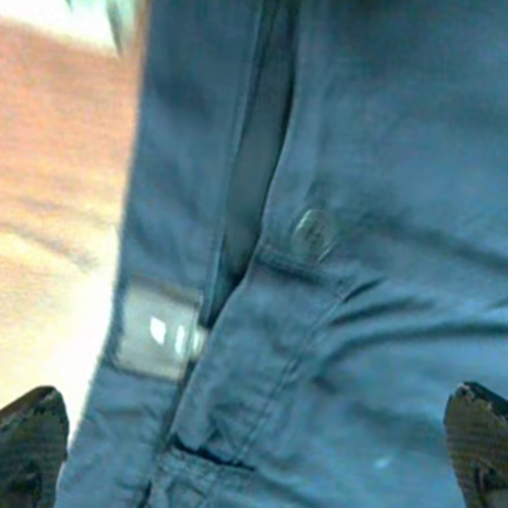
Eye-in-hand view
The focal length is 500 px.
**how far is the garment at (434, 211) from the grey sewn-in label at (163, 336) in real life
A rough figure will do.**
12 cm

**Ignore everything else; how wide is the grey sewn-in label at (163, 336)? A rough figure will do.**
4 cm

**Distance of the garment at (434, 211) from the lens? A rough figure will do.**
20 cm

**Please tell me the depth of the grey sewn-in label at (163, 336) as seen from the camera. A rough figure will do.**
21 cm

